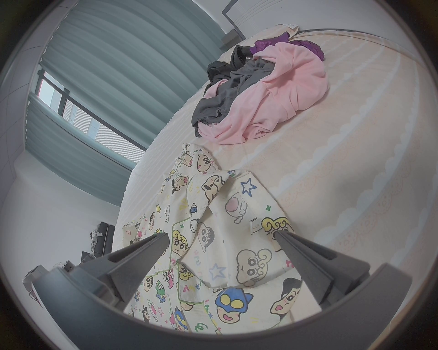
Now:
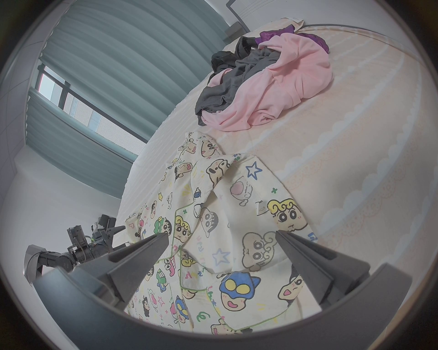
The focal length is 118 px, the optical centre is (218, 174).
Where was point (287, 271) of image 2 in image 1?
[278, 288]
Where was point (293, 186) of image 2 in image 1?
[287, 204]
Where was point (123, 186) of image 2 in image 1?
[122, 195]
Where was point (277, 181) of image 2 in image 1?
[271, 198]
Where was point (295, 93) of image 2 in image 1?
[290, 106]
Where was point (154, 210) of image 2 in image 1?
[152, 222]
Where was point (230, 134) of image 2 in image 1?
[226, 147]
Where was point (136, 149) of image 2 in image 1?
[135, 157]
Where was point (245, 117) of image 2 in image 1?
[240, 131]
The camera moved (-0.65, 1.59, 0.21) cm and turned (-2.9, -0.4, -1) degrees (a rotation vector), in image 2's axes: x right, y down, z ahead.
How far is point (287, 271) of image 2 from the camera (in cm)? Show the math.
Match in image 1: (278, 288)
Lens distortion: too large to triangulate
Depth by eye ≈ 7.9 cm
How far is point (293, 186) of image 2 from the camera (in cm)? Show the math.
Match in image 1: (287, 204)
Lens distortion: too large to triangulate
Depth by eye ≈ 12.5 cm
